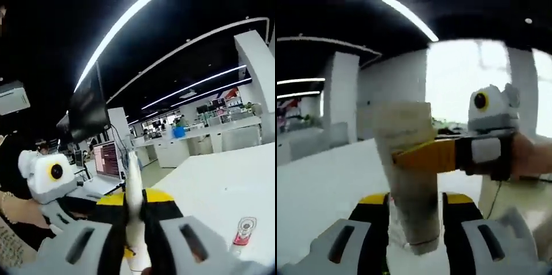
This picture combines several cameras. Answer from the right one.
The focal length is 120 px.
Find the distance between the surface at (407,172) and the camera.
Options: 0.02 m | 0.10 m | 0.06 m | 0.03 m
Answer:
0.10 m
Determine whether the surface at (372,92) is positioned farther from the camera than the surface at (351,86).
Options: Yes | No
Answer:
Yes
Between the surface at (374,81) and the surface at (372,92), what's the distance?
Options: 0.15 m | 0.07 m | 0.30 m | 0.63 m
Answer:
0.30 m
